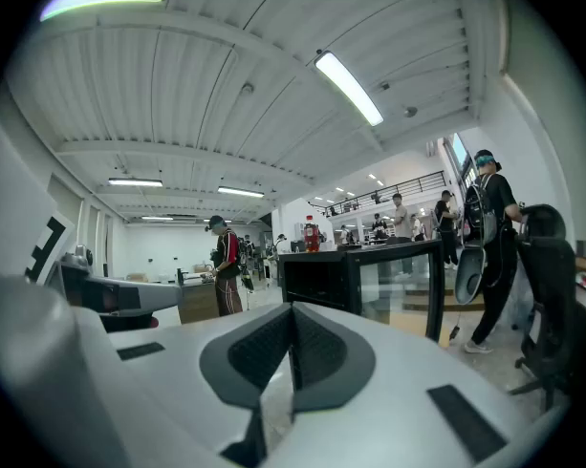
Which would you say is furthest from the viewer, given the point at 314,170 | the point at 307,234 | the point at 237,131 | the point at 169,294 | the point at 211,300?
the point at 314,170

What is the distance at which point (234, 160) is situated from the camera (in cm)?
245.0

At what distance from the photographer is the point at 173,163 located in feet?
7.070

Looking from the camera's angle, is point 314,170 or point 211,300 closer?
point 211,300

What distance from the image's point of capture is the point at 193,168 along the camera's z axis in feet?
8.140

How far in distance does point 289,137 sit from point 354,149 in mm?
1389

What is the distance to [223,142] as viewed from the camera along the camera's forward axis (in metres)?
2.025

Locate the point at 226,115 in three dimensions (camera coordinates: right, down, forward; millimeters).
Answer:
(-897, -1602, 1501)

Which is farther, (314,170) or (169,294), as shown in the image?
(314,170)

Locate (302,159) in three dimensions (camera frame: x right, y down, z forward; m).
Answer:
(0.206, -1.589, 2.844)

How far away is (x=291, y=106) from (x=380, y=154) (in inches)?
78.52

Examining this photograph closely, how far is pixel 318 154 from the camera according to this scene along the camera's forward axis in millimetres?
2708

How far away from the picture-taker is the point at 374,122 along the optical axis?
1.463 meters

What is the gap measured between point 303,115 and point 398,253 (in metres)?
2.215

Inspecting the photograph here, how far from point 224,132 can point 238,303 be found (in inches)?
100.62

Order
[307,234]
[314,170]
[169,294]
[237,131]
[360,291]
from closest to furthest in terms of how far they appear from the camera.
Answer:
1. [169,294]
2. [360,291]
3. [307,234]
4. [237,131]
5. [314,170]

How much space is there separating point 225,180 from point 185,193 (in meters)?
1.240

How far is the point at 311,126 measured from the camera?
194.0 centimetres

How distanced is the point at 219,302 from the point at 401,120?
404.2cm

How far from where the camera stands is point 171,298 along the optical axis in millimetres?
138

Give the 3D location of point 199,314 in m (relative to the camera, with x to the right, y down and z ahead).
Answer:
(-1.062, 0.926, 1.352)

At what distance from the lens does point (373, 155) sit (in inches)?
99.54

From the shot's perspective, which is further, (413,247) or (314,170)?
(314,170)
